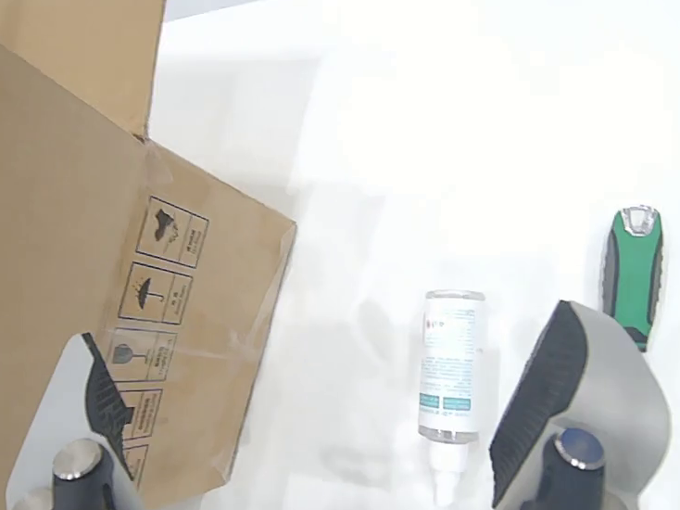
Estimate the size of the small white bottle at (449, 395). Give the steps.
Real size ~ 14.6 cm
Edge pixels: (443, 504), (455, 289)
Size in the image = sqrt((455 - 443)**2 + (504 - 289)**2) = 215 px
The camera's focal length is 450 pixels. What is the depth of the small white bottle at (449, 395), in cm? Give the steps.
Distance = focal length * real size / size in the image = 450 * 14.6 / 215 = 30.6 cm
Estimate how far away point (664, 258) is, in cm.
26.8
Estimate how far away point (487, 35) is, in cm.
32.9
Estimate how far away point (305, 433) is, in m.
0.363
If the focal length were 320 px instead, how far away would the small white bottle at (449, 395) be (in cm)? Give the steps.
Distance = focal length * real size / size in the image = 320 * 14.6 / 215 = 21.7 cm
